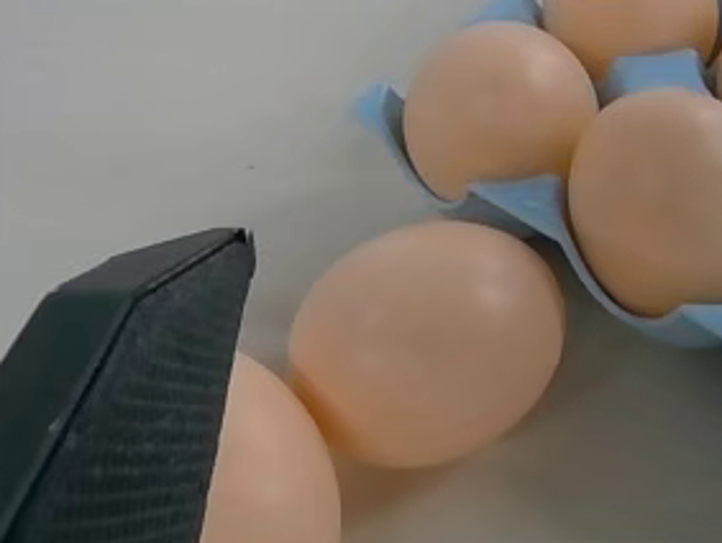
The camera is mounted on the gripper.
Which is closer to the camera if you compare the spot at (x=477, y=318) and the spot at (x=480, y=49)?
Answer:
The spot at (x=477, y=318).
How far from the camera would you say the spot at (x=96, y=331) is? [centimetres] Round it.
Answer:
7 cm.
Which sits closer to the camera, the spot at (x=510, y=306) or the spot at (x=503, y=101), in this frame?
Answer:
The spot at (x=510, y=306).
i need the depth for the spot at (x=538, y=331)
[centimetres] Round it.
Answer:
17 cm.
